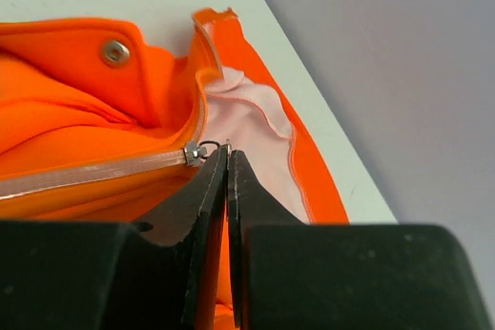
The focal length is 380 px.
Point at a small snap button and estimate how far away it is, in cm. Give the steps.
Pixel: (115, 52)
Opposite edges: (104, 43), (124, 63)
Size in pixels = √((124 − 104)² + (63 − 43)²) = 28 px
True size ≈ 1.9 cm
Distance = focal length × true size ÷ size in pixels = 380 × 1.9 ÷ 28 = 25.8 cm
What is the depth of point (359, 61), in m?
0.570
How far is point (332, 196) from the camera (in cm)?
49.2
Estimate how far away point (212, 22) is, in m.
0.452
